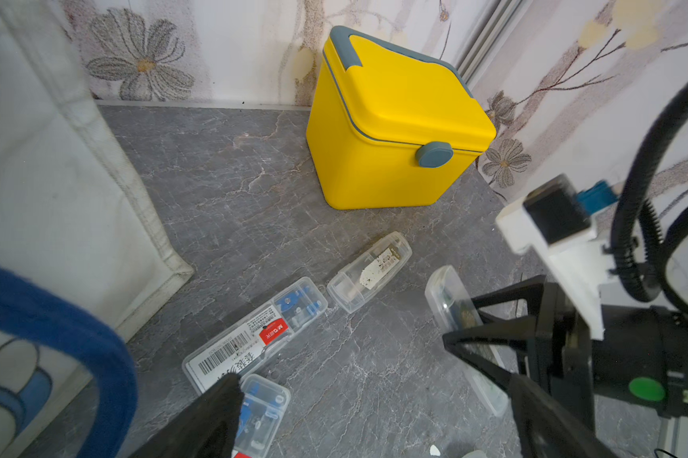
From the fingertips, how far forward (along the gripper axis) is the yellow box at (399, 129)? 22.3 cm
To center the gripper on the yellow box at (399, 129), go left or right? right
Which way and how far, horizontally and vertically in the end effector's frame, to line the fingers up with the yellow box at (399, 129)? right 2.4 cm; up 5.6 cm
